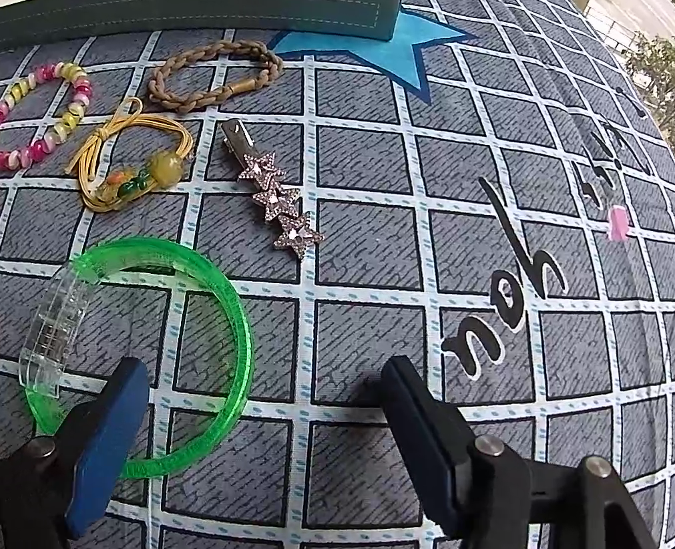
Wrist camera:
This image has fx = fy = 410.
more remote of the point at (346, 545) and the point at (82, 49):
point at (82, 49)
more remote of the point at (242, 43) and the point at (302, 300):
point at (242, 43)
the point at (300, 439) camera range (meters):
0.119
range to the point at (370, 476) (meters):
0.118
